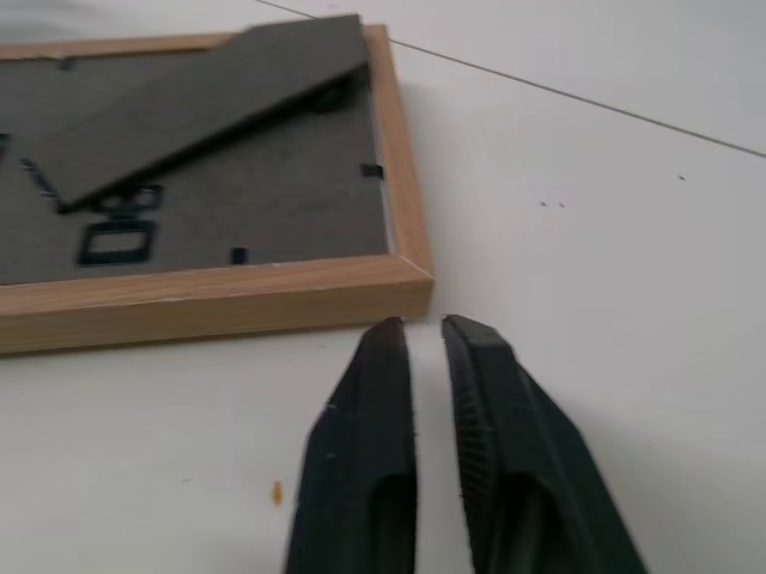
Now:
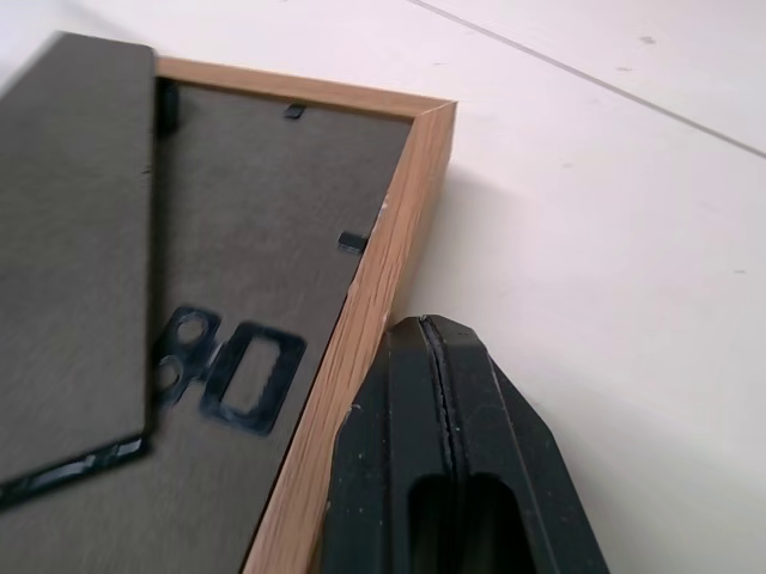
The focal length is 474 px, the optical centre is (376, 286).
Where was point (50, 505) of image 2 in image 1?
out of view
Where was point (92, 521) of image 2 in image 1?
out of view
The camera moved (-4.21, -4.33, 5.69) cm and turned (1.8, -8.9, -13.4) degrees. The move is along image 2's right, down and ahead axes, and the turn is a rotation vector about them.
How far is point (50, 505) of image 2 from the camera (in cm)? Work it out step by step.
Same point in image 1: out of view, so can't triangulate
Depth by eye ≈ 8.3 cm
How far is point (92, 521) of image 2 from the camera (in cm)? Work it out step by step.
Same point in image 1: out of view, so can't triangulate
Depth by eye ≈ 8.1 cm
